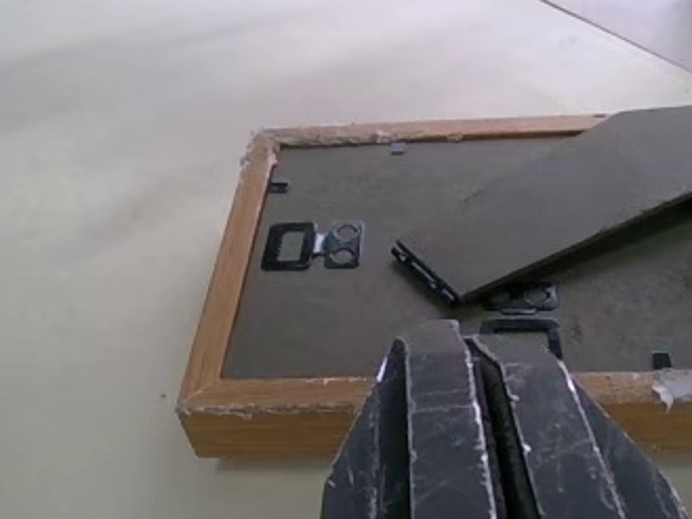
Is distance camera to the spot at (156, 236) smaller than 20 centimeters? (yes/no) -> no
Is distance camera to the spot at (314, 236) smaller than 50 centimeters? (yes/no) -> yes
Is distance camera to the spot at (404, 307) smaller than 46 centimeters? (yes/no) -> yes
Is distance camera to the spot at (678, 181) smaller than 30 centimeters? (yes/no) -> yes
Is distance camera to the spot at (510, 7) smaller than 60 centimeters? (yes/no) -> yes
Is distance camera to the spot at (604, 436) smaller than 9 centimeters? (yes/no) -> yes
